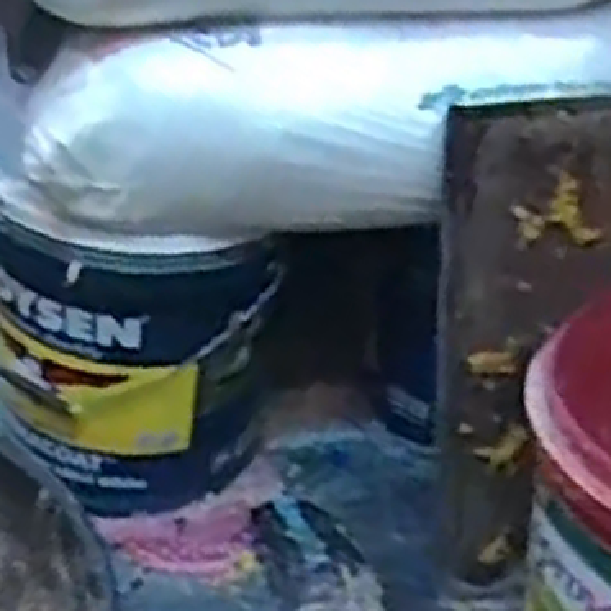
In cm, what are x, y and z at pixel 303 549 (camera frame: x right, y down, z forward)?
(-0.2, 21.9, 117.1)

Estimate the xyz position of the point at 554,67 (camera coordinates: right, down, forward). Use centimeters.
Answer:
(19.9, -19.0, 100.0)

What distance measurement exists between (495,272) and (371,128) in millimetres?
168

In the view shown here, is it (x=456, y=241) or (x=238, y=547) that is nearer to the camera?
(x=456, y=241)

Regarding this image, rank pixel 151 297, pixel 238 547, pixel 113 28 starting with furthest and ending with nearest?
pixel 238 547 → pixel 151 297 → pixel 113 28

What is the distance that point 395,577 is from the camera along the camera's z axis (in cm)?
116.6

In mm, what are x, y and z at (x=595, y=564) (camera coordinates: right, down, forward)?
(197, 175, 887)

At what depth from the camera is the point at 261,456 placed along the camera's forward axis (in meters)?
1.317

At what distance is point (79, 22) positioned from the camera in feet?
3.127

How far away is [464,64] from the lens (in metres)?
0.996

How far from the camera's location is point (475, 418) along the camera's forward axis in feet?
3.571

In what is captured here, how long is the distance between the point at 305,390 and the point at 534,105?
1.717 feet

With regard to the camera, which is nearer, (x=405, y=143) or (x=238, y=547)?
(x=405, y=143)

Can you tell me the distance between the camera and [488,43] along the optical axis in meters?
0.999

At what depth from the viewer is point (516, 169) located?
3.325ft

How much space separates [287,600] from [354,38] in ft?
1.622

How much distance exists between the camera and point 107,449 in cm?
115.8

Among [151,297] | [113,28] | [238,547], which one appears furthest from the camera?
[238,547]

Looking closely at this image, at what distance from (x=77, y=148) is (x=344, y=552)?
0.460 metres

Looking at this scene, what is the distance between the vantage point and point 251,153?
3.232ft

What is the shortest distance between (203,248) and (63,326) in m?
0.144

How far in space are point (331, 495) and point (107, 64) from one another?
50.6cm

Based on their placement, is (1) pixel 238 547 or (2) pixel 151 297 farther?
(1) pixel 238 547
